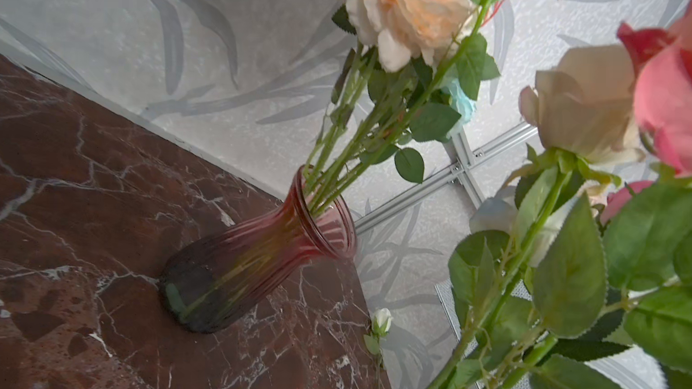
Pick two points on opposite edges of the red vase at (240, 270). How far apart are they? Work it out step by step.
Actual span ≈ 22.3 cm
Endpoints: (174, 316), (343, 200)
Span in pixels = √((343 - 174)² + (316 - 200)²) = 205 px
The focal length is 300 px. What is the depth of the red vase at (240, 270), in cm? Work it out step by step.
Distance from the camera = focal length × actual span / span in pixels = 300 × 22.3 / 205 = 32.6 cm
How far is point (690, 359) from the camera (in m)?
0.107
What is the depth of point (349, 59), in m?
0.224
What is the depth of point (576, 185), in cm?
18.3
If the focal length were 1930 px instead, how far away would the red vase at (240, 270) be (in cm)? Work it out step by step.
Distance from the camera = focal length × actual span / span in pixels = 1930 × 22.3 / 205 = 209.9 cm
